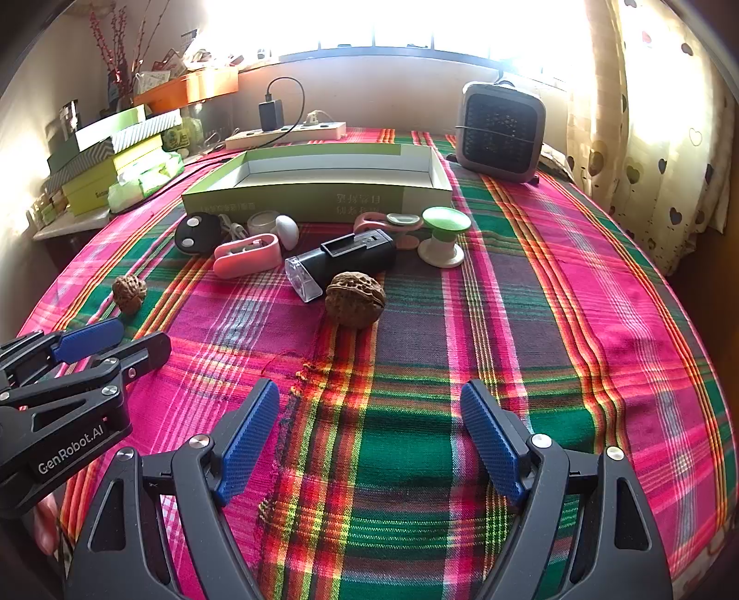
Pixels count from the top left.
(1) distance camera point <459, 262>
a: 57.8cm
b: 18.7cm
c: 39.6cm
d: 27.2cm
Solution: b
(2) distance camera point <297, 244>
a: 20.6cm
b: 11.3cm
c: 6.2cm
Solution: a
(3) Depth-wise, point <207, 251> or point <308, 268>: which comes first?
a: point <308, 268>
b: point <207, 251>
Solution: a
